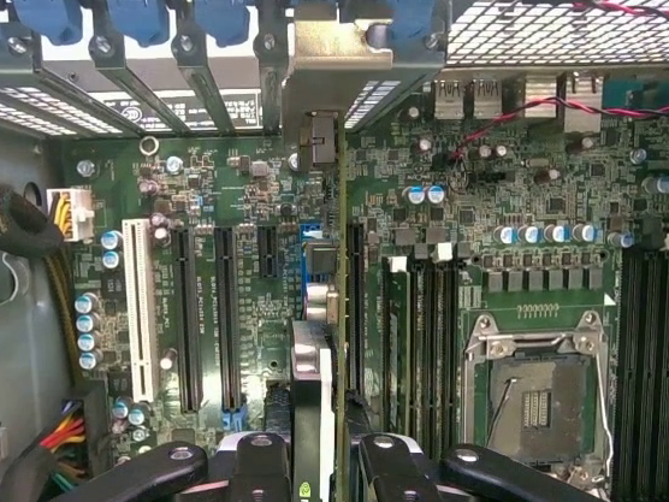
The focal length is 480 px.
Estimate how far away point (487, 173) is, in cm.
22.0
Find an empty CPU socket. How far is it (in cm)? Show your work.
Position in the image: (538, 403)
Opposite edges: (466, 387), (597, 387)
Apparent span = 597 - 466 = 131 px
Actual span ≈ 7.0 cm
Distance from the camera = focal length * actual span / apparent span = 480 * 7.0 / 131 = 25.6 cm
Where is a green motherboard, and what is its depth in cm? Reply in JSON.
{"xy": [232, 205], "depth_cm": 22.8}
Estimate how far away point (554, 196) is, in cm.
23.5
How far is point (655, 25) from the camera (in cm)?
15.2
